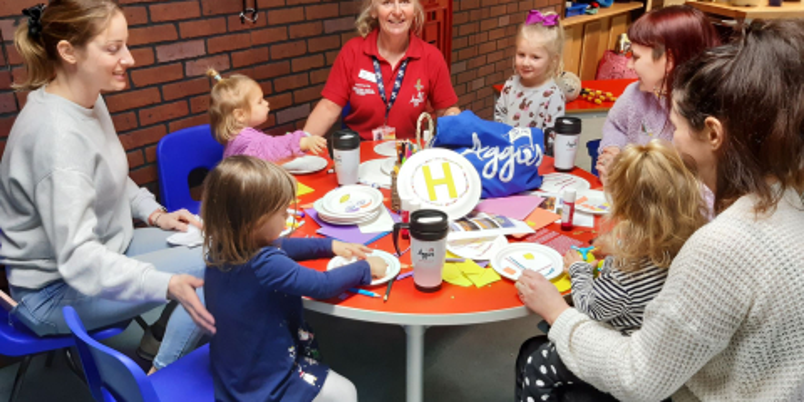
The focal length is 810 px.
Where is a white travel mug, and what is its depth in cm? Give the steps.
Pixel: (426, 247)
Edges: (424, 210), (429, 290)
Span in the image = sqrt((429 - 424)**2 + (290 - 210)**2) = 80 px
Real span ~ 18.9 cm
Distance from the camera = focal length * real span / span in the image = 810 * 18.9 / 80 = 191.4 cm
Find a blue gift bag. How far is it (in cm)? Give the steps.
Pixel: (494, 151)
Edges: (439, 121), (540, 176)
Span in the image = sqrt((540 - 439)**2 + (176 - 121)**2) = 115 px
Real span ~ 33.9 cm
Distance from the camera = focal length * real span / span in the image = 810 * 33.9 / 115 = 238.8 cm
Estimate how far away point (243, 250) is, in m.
1.924
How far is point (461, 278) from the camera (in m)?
2.012
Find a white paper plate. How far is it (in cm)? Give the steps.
Pixel: (441, 191)
Edges: (401, 170), (479, 196)
Span in the image = sqrt((479 - 401)**2 + (196 - 170)**2) = 82 px
Real span ~ 23.3 cm
Distance from the camera = focal length * real span / span in the image = 810 * 23.3 / 82 = 230.2 cm
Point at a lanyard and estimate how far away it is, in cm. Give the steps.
Pixel: (382, 84)
Edges: (376, 57), (386, 121)
Span in the image = sqrt((386 - 376)**2 + (121 - 57)**2) = 65 px
Real span ~ 25.7 cm
Distance from the camera = focal length * real span / span in the image = 810 * 25.7 / 65 = 320.3 cm
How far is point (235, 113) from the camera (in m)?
2.829
